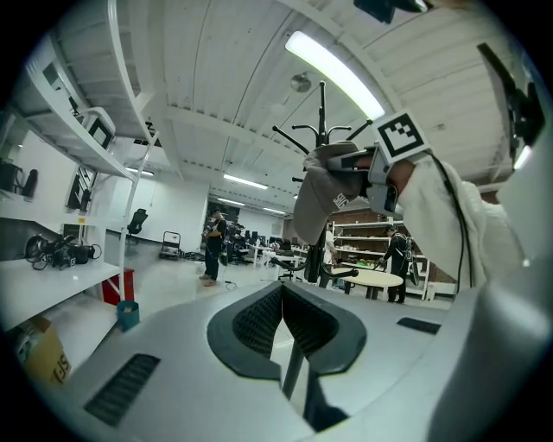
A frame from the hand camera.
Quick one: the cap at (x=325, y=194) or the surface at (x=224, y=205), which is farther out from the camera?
The surface at (x=224, y=205)
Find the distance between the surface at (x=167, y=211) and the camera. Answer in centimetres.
Around 368.8 cm
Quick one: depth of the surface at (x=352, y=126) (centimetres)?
Around 153.0 cm
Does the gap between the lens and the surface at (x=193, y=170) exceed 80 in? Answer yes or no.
Yes
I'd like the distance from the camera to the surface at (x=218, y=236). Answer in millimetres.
Around 2492 mm
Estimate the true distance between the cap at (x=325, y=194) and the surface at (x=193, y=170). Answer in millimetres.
Around 4240 mm
